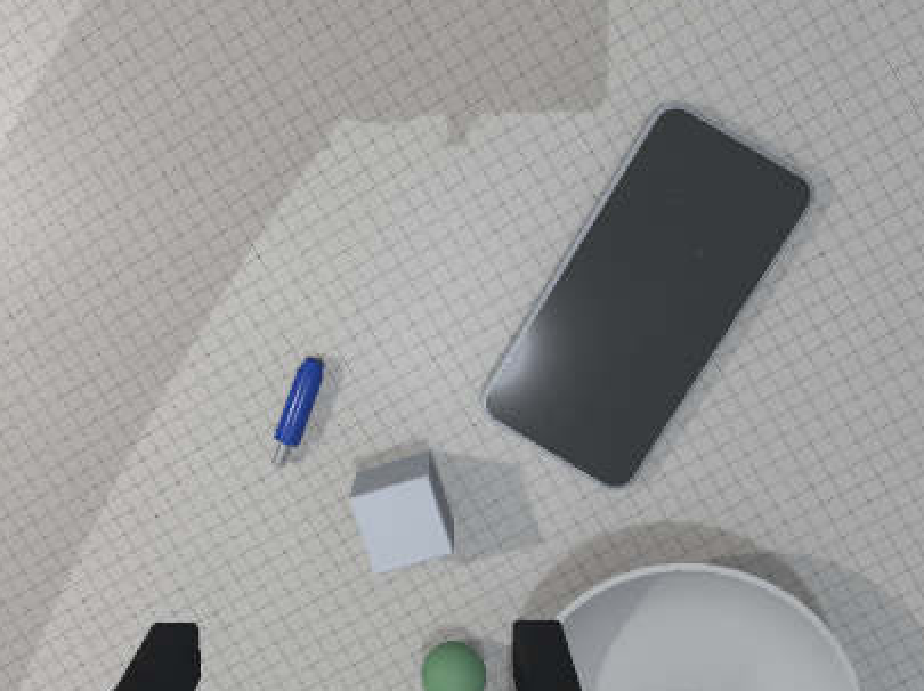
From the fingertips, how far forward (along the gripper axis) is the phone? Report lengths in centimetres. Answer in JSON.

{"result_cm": 26.6}

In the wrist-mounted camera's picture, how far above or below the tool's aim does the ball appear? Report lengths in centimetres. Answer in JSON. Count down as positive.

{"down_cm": 14.2}

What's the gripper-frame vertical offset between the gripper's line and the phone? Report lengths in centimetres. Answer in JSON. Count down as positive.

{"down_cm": -1.0}

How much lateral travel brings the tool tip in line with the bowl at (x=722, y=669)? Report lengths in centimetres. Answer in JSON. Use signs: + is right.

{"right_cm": 13.2}

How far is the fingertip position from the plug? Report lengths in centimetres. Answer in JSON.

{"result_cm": 27.4}

